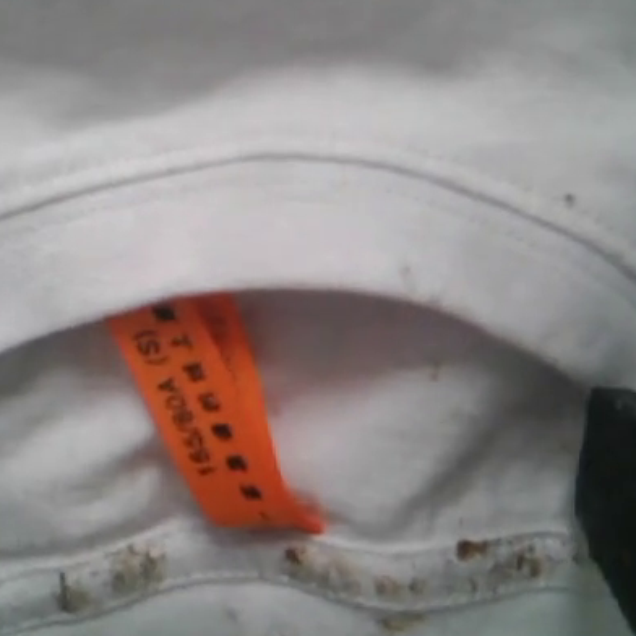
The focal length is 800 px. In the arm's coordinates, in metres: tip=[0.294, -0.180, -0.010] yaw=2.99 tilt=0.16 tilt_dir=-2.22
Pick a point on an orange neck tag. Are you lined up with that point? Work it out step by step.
Orange neck tag: at (210, 406)
Where the gripper would land: (275, 440)
Error right in the picture ≈ -0.010 m
Error up in the picture ≈ 0.006 m
Picture right, in the arm's axes = (cos(yaw), sin(yaw)) = (cos(2.99), sin(2.99)) = (-0.989, 0.151)
Picture up, in the arm's axes = (-sin(yaw), cos(yaw)) = (-0.151, -0.989)
Move = error right · picture right + error up · picture up = -0.010 · (-0.989, 0.151) + 0.006 · (-0.151, -0.989) = (0.009, -0.007) m
Target = tip + move = (0.294, -0.180) + (0.009, -0.007) = (0.303, -0.187) m
Distance to move = √(0.009² + (-0.007)²) = 0.011 m
Lined up (within 0.02 m)? 0.011 < 0.02, so yes
